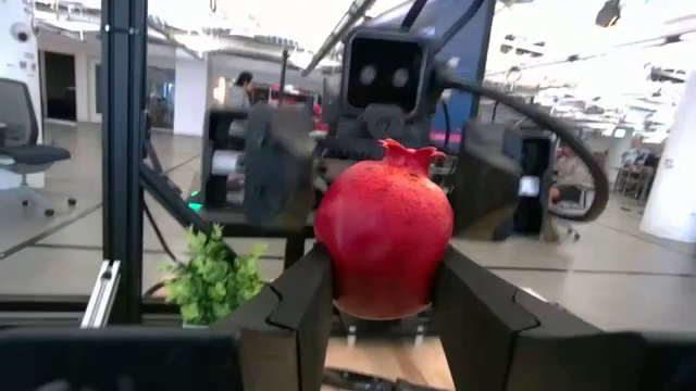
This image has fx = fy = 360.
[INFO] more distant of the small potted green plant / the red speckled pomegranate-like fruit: The small potted green plant
